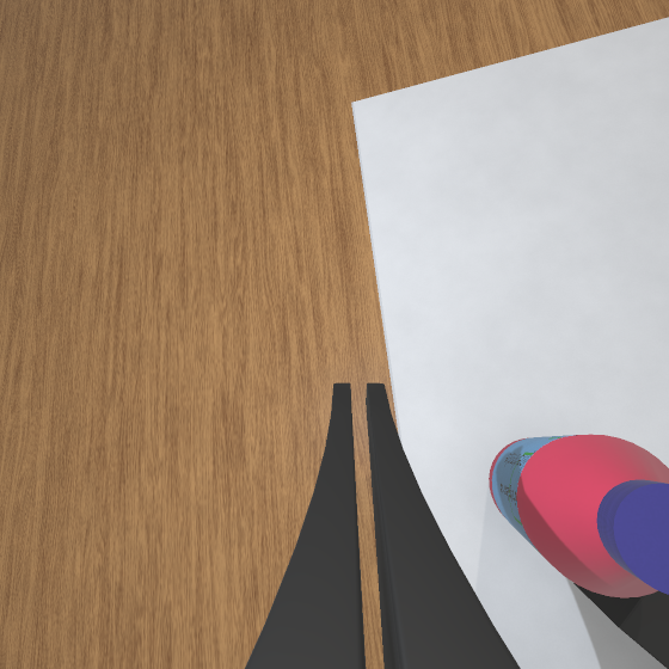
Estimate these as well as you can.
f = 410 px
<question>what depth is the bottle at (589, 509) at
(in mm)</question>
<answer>~141 millimeters</answer>
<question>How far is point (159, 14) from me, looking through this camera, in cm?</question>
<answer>~154.9 centimeters</answer>
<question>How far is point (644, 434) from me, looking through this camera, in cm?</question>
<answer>~25.9 centimeters</answer>
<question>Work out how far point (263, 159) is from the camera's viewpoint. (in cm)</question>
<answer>~126.7 centimeters</answer>
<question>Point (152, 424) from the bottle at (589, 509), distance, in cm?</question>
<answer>~116.0 centimeters</answer>
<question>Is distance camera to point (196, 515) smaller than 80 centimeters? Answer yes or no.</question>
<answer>no</answer>
